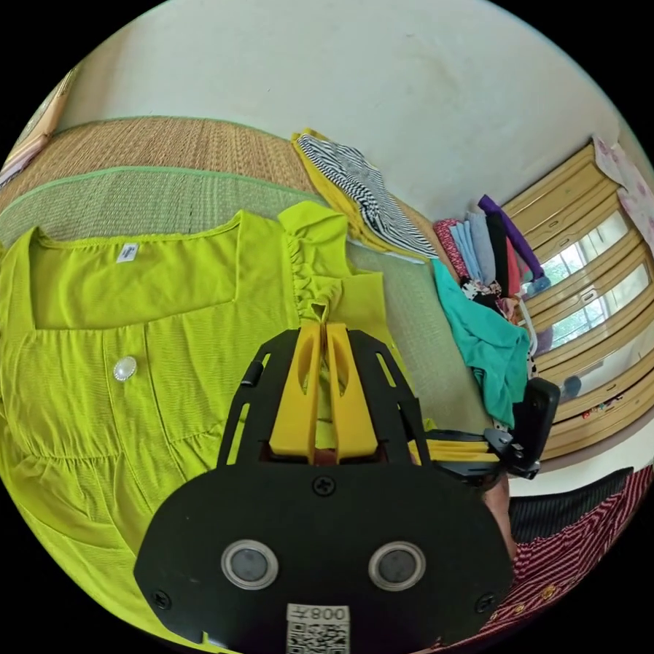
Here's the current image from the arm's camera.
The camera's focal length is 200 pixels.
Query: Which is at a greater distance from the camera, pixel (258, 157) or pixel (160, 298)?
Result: Pixel (258, 157), it's more distant.
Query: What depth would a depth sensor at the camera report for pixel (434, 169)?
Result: Depth: 0.685 meters.
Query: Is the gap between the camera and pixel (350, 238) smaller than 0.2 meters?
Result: No.
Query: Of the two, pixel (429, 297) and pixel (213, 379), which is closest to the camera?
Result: Pixel (213, 379) sits closer.
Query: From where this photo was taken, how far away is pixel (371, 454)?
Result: I'd say 0.060 meters.
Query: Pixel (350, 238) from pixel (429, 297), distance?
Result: Just about 0.286 meters.
